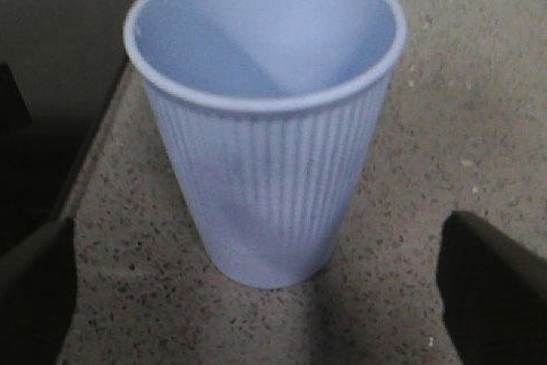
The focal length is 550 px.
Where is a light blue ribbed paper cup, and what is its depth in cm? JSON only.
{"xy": [264, 54], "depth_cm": 21.6}
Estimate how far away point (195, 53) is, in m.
0.202
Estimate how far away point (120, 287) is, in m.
0.219
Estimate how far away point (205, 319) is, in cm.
20.8
